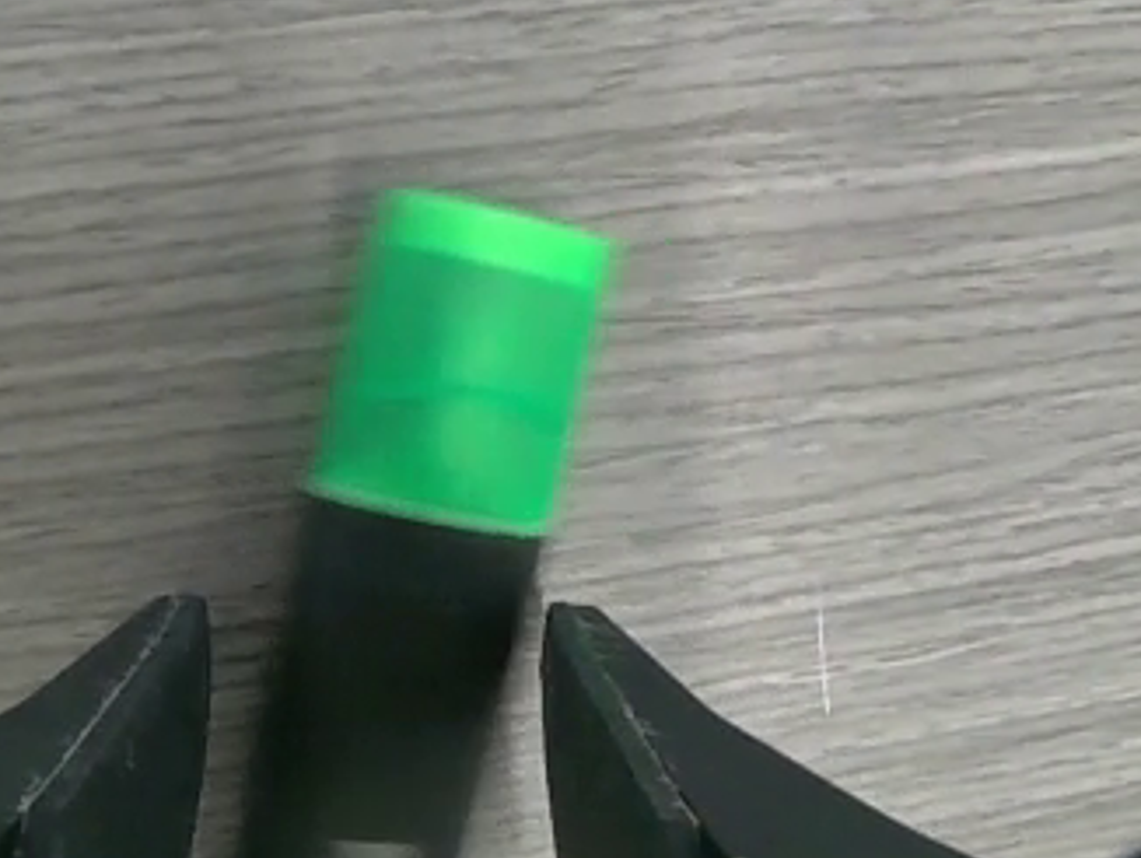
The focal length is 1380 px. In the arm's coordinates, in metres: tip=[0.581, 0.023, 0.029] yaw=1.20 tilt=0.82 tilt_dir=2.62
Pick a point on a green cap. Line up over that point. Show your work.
Green cap: pixel (467, 348)
Going straight down, the gripper lands at: (364, 633)
Gap right in the image ≈ 0.006 m
Gap up in the image ≈ 0.030 m
Image right, in the arm's axes = (cos(yaw), sin(yaw)) = (cos(1.20), sin(1.20)) = (0.362, 0.932)
Image up, in the arm's axes = (-sin(yaw), cos(yaw)) = (-0.932, 0.362)
Move = gap right × image right + gap up × image up = 0.006 × (0.362, 0.932) + 0.030 × (-0.932, 0.362) = (-0.026, 0.016) m
New position = tip + move = (0.581, 0.023) + (-0.026, 0.016) = (0.555, 0.039) m
Distance to move = √((-0.026)² + 0.016²) = 0.031 m
Already lined up (within 0.02 m)? 0.031 ≥ 0.02, so no
